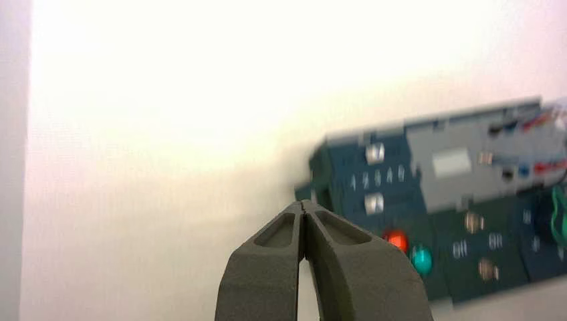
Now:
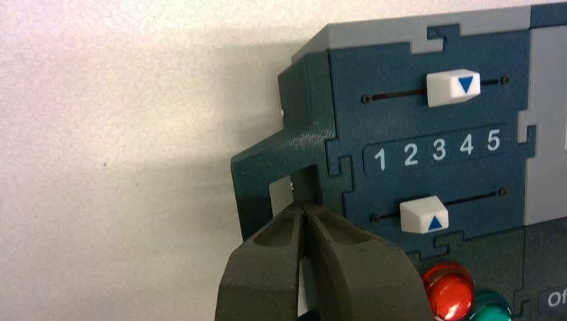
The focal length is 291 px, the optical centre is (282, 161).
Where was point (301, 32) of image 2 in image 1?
[316, 143]
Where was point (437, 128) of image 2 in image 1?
[375, 172]
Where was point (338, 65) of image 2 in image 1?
[332, 152]
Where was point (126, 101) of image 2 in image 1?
[240, 179]
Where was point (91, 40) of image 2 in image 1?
[226, 153]
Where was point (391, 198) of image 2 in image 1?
[361, 201]
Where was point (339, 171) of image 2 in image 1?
[337, 190]
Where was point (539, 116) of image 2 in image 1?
[419, 165]
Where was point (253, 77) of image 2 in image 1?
[297, 164]
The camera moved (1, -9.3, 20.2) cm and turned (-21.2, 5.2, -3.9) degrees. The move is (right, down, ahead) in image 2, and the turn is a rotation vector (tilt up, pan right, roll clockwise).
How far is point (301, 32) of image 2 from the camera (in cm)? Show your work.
Same point in image 1: (316, 143)
Lens distortion: small
With the camera's turn undone = (316, 143) rotated by (21.2, -5.2, 3.9) degrees = (296, 29)
Parallax in x = 296 - 301 = -5 px, too small to triangulate
Depth by eye ≈ 20.3 cm
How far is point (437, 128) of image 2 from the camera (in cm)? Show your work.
Same point in image 1: (375, 172)
Lens distortion: small
With the camera's turn undone = (375, 172) rotated by (21.2, -5.2, 3.9) degrees = (353, 68)
Parallax in x = 353 - 437 = -84 px
Pixels from centre = 353 - 282 = 71 px
Depth = (focal length * move right - pixels from centre * move ahead) / parallax = (291 * 1 - 71 * 20.2) / (-84) = (291 - 1434.2) / (-84) = -1143.2 / (-84) = 13.6 cm
